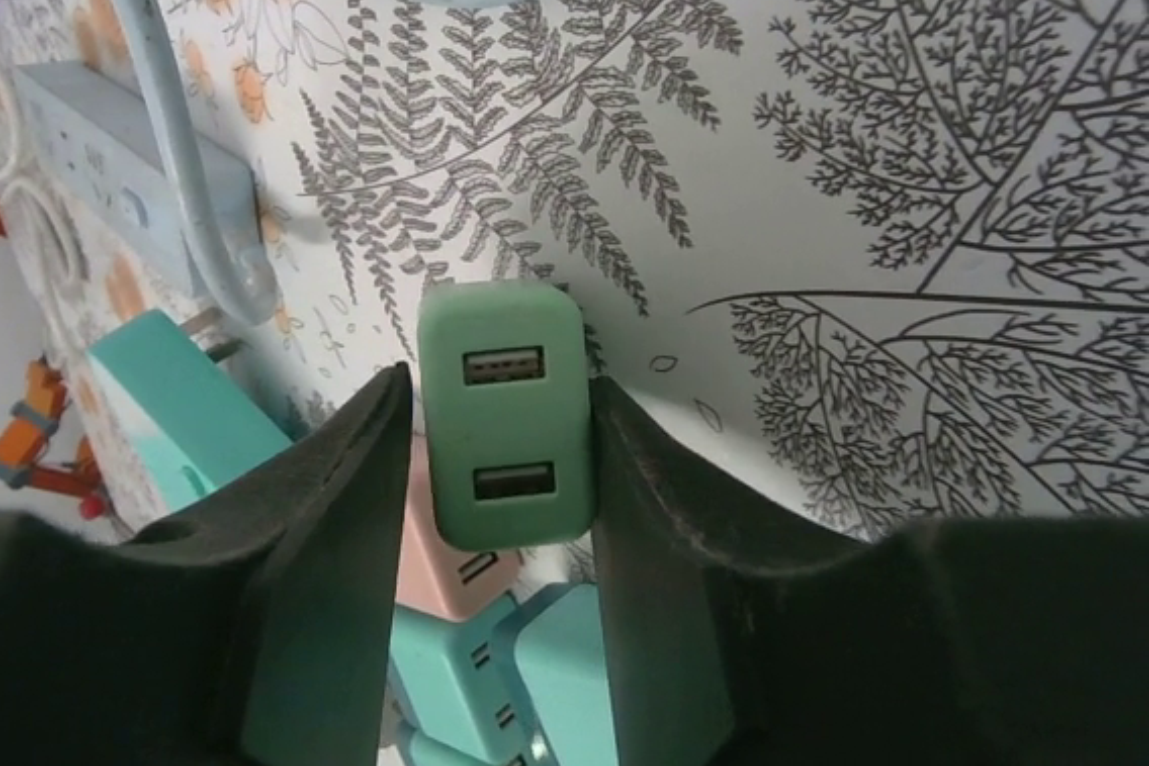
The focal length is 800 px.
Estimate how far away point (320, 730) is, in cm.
7.9
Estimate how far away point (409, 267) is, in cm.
20.2
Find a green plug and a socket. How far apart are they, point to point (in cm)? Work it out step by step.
Green plug: at (504, 360), depth ≈ 12.8 cm
Socket: at (90, 128), depth ≈ 28.2 cm
Gap across the image ≈ 16.3 cm
Depth gap = 28.2 - 12.8 = 15.4 cm
Total distance = sqrt(gap across the image^2 + depth gap^2) = sqrt(16.3^2 + 15.4^2) = 22.4 cm
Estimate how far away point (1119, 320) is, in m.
0.09
